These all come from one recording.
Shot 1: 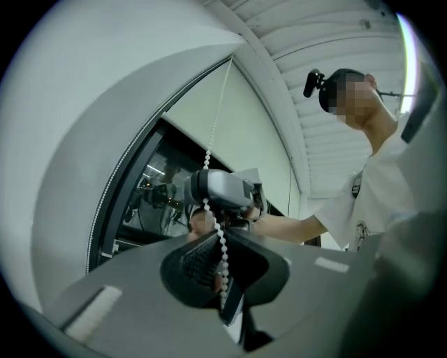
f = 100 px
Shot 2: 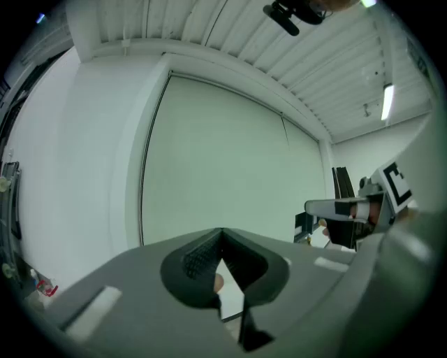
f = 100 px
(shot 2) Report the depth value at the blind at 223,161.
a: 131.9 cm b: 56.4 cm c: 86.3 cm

c

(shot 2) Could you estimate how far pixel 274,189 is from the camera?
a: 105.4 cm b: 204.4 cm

a

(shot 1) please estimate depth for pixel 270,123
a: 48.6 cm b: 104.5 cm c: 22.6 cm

b

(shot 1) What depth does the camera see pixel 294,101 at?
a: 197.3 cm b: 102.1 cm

b

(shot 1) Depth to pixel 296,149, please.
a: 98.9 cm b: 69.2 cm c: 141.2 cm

c

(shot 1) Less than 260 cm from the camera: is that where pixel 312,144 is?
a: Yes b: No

a

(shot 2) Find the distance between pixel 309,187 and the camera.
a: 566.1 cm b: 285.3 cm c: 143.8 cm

c

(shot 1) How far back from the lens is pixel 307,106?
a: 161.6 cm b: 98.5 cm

b

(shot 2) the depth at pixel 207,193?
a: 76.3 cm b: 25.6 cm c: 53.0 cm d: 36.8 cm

a

